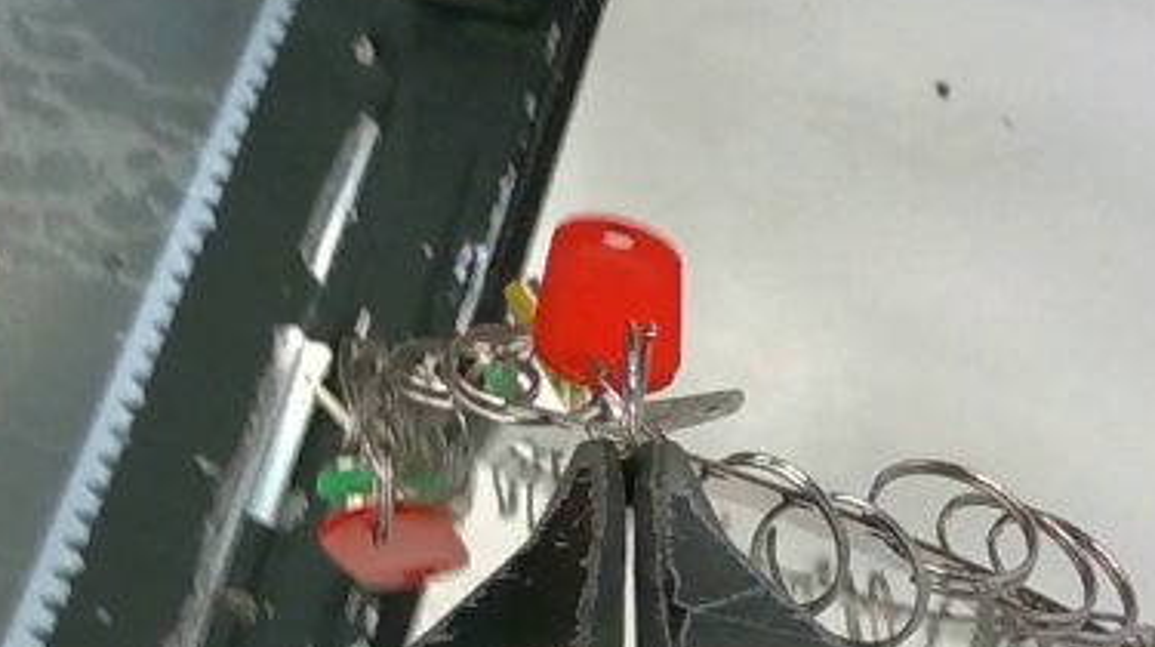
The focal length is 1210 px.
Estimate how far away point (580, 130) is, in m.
0.497
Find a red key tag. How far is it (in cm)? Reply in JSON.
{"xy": [611, 278], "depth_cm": 17.0}
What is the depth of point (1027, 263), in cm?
47.5
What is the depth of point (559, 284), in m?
0.169
